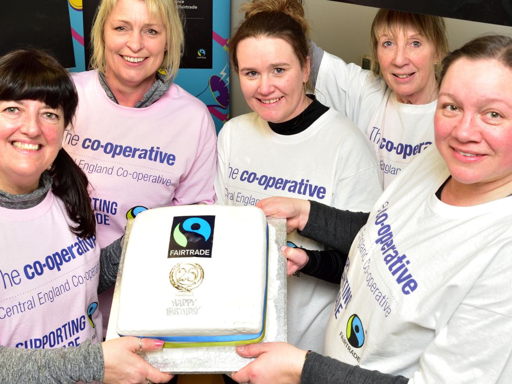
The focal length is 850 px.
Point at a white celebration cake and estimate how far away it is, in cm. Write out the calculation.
Location: (195, 276)
Endpoints: (113, 309), (266, 247)
Span in the image = √((266 − 113)² + (309 − 247)²) = 165 px
Actual span ≈ 27.3 cm
Depth = focal length × actual span ÷ span in the image = 850 × 27.3 ÷ 165 = 140.6 cm
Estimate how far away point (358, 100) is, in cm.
199.5
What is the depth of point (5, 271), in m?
1.424
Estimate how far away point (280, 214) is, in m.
1.624
